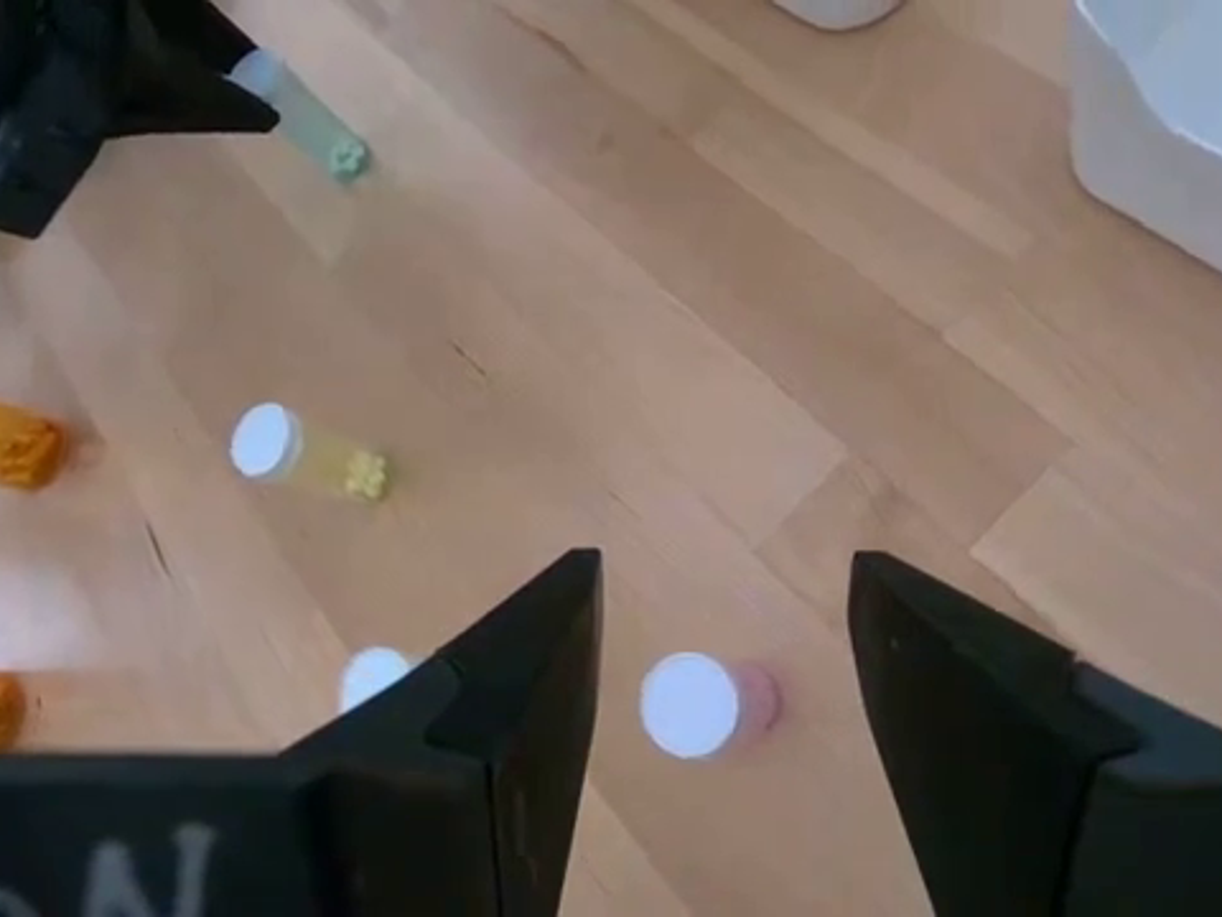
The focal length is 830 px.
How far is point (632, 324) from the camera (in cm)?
31.6
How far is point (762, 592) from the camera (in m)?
0.273
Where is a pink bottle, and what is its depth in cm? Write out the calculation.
Location: (703, 706)
Opposite edges: (711, 655), (711, 757)
Apparent size = 757 - 655 = 102 px
Real size ≈ 2.5 cm
Depth = focal length · real size / apparent size = 830 · 2.5 / 102 = 20.3 cm
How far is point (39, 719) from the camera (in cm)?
37.0
